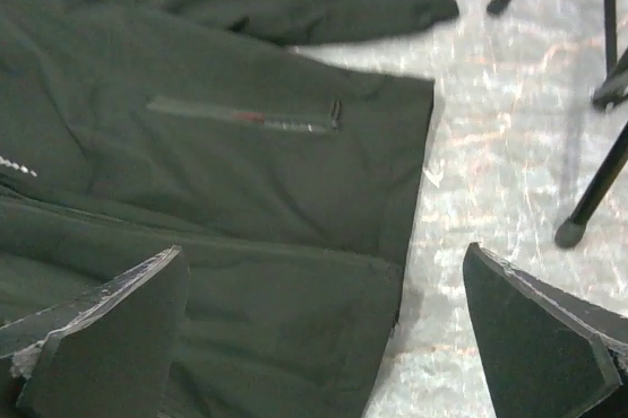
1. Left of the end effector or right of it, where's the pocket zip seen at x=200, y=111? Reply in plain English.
Left, that's it.
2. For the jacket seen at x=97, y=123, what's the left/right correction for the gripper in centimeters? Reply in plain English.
Probably 20.7 cm to the left.
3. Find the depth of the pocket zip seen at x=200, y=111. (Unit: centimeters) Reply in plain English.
Estimated at 45.0 cm.
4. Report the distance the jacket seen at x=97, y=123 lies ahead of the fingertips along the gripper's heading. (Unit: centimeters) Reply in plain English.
About 25.0 cm along the axis.
